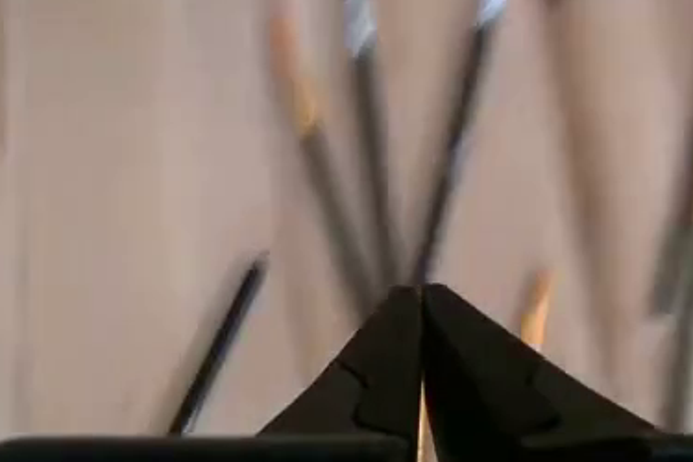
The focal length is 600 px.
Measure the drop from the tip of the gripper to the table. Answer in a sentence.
I'd estimate 80mm.
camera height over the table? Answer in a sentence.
The camera is at 190mm.
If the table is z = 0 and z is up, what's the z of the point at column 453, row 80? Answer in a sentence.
Its height is 0mm.
